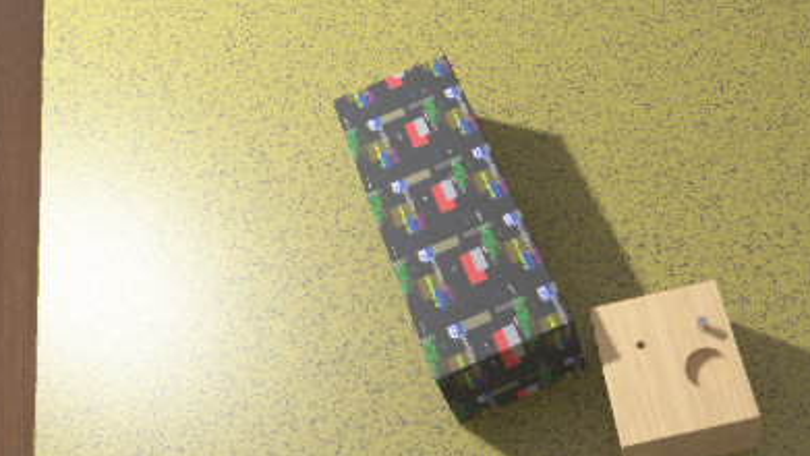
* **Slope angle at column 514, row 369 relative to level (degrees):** 90
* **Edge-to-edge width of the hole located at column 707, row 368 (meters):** 0.022
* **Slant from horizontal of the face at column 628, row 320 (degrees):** 0
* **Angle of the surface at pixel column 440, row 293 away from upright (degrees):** 90
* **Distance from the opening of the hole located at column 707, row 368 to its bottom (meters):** 0.005
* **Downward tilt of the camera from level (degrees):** 55
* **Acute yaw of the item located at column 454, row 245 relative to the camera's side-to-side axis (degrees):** 72
